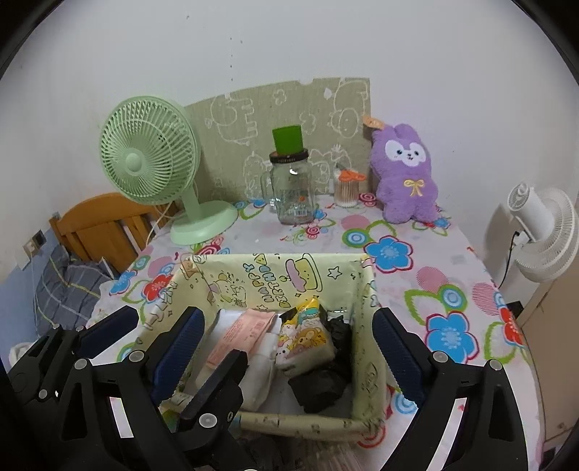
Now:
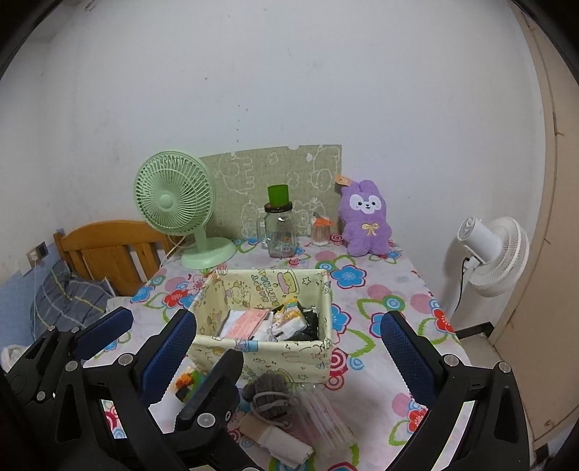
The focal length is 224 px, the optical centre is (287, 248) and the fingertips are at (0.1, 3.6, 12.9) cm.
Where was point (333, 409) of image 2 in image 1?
out of view
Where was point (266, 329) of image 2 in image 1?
[270, 352]
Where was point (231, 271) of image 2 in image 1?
[212, 258]
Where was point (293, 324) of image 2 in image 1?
[312, 356]
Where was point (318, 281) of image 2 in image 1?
[355, 273]
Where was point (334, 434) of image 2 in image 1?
out of view
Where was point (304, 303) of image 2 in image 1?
[330, 305]
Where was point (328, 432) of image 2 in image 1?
out of view
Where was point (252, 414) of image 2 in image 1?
out of view
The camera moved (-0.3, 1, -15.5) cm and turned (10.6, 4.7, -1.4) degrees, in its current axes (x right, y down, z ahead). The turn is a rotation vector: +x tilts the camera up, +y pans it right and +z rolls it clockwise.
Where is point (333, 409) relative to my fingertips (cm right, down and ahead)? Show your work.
Match in image 1: out of view, so can't triangulate
Depth ≈ 22.1 cm
Right of the camera ≈ 5.7 cm
Down from the camera ≈ 20.0 cm
From the fingertips = (right, down, depth) - fingertips = (5.7, 20.0, 22.1) - (0.1, 3.6, 12.9) = (5.6, 16.4, 9.2) cm
Would the fingertips close on that exact spot? no
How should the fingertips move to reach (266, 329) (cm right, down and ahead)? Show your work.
Match in image 1: (270, 352)
Lens distortion: small
Without the rotation = (270, 352) rotated by (-10.6, -4.7, 1.4) degrees = (245, 409)
Shift in y = 409 - 329 = 80 px
Pixels from centre = 409 - 248 = 161 px
Depth = (focal length * move down - pixels from centre * move ahead) / shift = (224 * 1 - 161 * (-15.5)) / 80 = (224 - (-2495.5)) / 80 = 2719.5 / 80 = 34.0 cm
Right of the camera ≈ -3.4 cm
Down from the camera ≈ 13.0 cm
From the fingertips = (right, down, depth) - fingertips = (-3.4, 13.0, 34.0) - (0.1, 3.6, 12.9) = (-3.5, 9.4, 21.1) cm
Would the fingertips close on that exact spot? no
